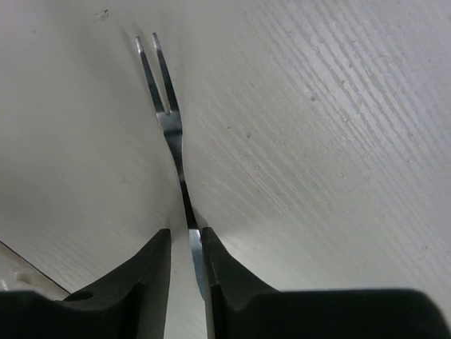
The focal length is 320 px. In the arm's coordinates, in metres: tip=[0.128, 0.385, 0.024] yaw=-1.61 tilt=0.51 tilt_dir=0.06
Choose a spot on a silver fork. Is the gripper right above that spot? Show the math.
Silver fork: at (169, 119)
Where the gripper would land: (186, 233)
Offset right in the image ≈ -0.005 m
Offset up in the image ≈ 0.053 m
Image right, in the arm's axes = (cos(yaw), sin(yaw)) = (cos(-1.61), sin(-1.61)) = (-0.039, -0.999)
Image up, in the arm's axes = (-sin(yaw), cos(yaw)) = (0.999, -0.039)
Move = offset right × image right + offset up × image up = -0.005 × (-0.039, -0.999) + 0.053 × (0.999, -0.039) = (0.053, 0.003) m
Goal = tip + move = (0.128, 0.385) + (0.053, 0.003) = (0.181, 0.388) m
Length of the move = √(0.053² + 0.003²) = 0.053 m
Lined up (within 0.02 m)? 0.053 ≥ 0.02, so no
